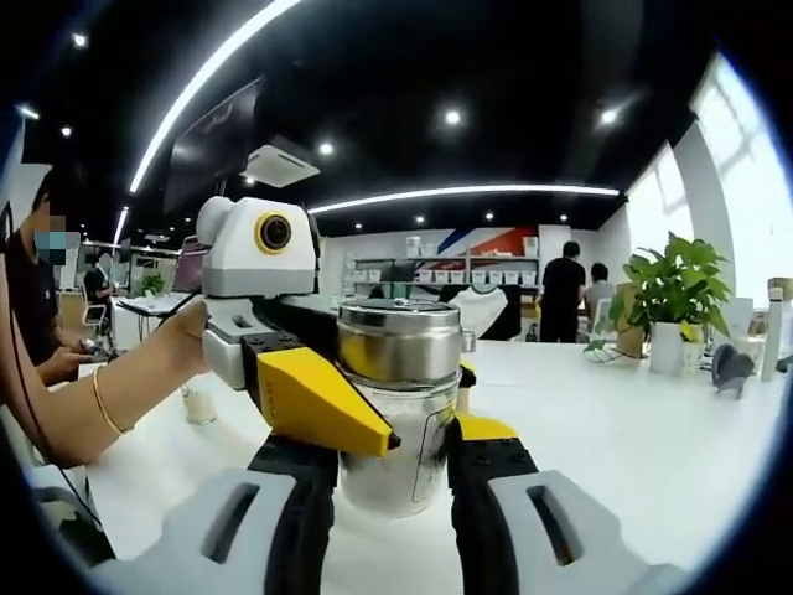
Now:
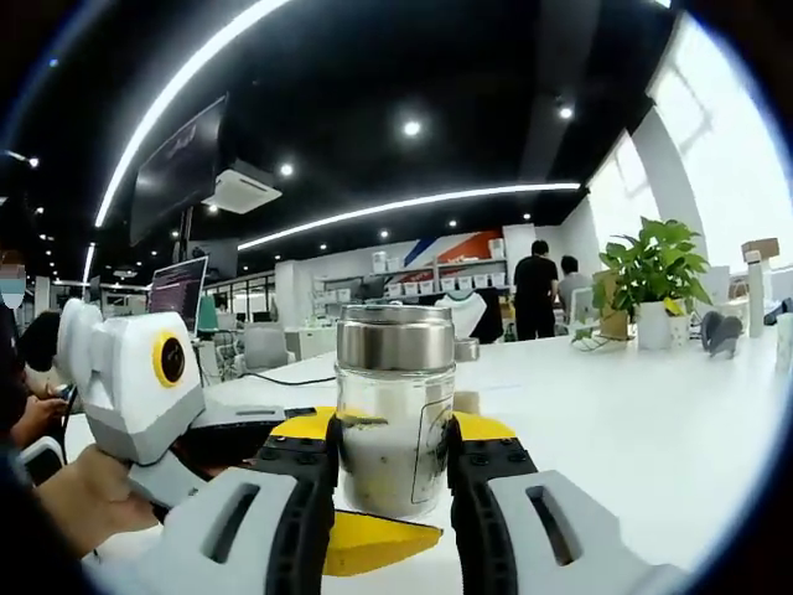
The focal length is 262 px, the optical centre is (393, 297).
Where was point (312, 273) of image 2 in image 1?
[345, 251]
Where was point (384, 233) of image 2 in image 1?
[420, 219]
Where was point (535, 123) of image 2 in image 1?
[576, 126]
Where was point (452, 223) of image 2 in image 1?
[489, 216]
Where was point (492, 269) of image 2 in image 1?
[524, 267]
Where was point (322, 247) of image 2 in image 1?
[357, 226]
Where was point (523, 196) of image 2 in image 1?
[561, 197]
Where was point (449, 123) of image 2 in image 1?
[490, 116]
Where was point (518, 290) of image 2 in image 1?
[545, 291]
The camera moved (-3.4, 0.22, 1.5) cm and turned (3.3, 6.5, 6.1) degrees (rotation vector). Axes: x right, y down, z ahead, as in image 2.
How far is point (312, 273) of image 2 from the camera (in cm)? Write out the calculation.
Match in image 1: (345, 251)
Lens distortion: small
Without the rotation = (345, 251) rotated by (-3.3, -6.5, -6.1) degrees = (310, 272)
Parallax in x = 310 - 312 = -2 px, too small to triangulate
Depth by eye ≈ 551.9 cm
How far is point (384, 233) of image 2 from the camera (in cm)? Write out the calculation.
Match in image 1: (420, 219)
Lens distortion: small
Without the rotation = (420, 219) rotated by (-3.3, -6.5, -6.1) degrees = (383, 235)
Parallax in y = 235 - 233 = 2 px, too small to triangulate
Depth by eye ≈ 549.7 cm
